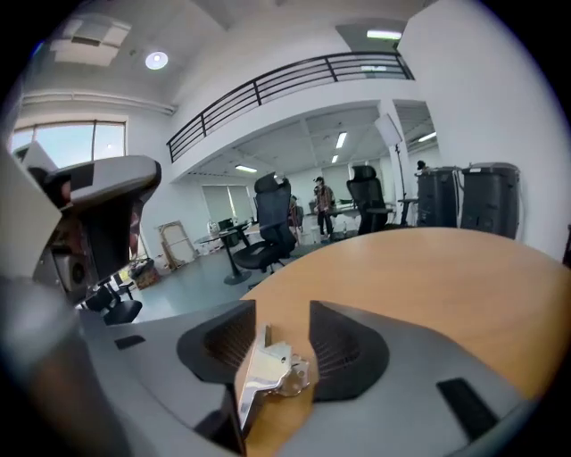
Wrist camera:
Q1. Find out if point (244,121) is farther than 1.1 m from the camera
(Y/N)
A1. Y

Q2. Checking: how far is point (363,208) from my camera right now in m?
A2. It's about 1.33 m away.

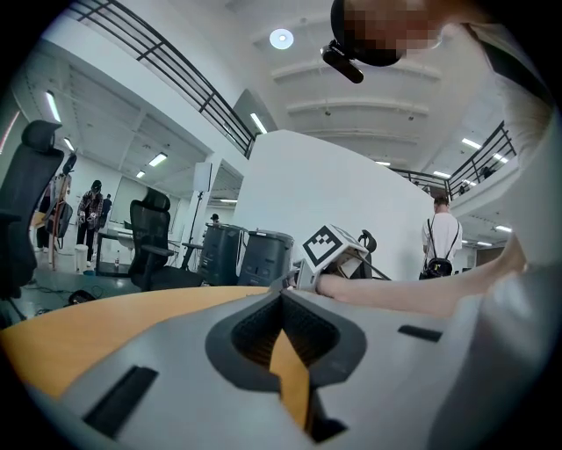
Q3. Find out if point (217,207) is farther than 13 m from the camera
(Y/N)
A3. N

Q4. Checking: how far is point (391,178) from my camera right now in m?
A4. It's about 1.99 m away.

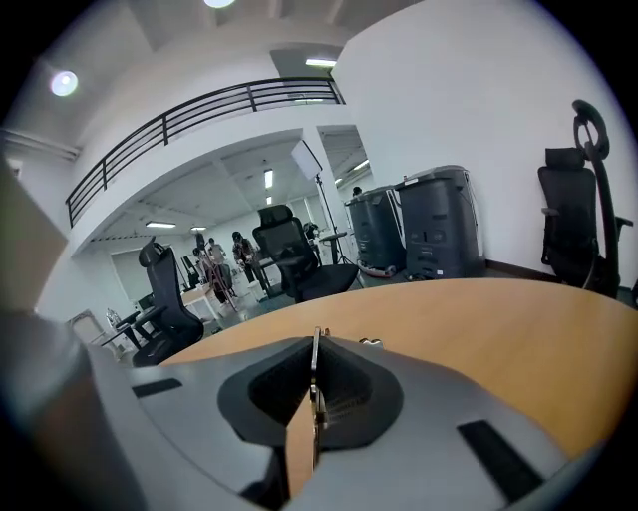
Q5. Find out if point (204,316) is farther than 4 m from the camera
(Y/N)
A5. N

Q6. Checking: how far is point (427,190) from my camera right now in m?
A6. It's about 0.97 m away.

